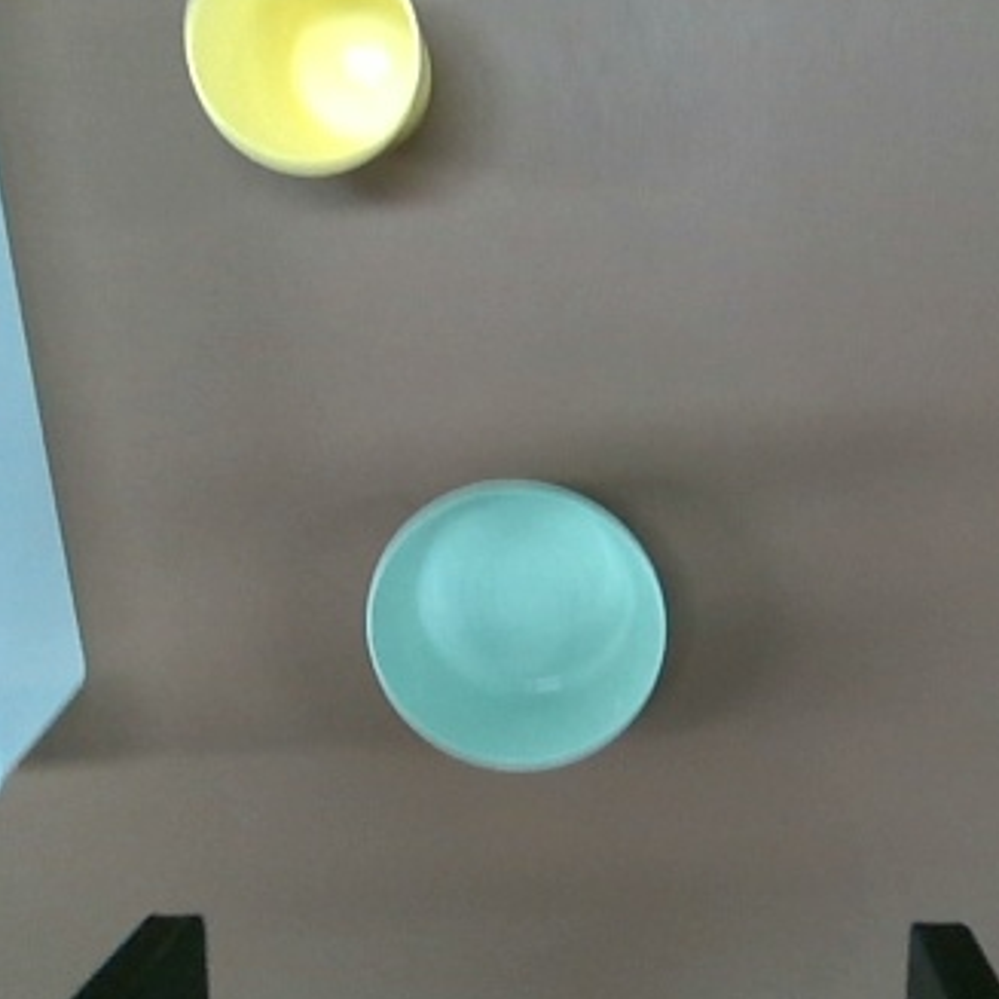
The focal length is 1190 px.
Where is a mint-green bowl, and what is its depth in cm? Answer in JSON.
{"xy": [517, 624], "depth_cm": 52.5}
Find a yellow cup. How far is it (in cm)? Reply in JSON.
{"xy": [300, 29], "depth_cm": 45.2}
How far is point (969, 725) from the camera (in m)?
0.54
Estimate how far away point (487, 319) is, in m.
0.49
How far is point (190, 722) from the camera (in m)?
0.54
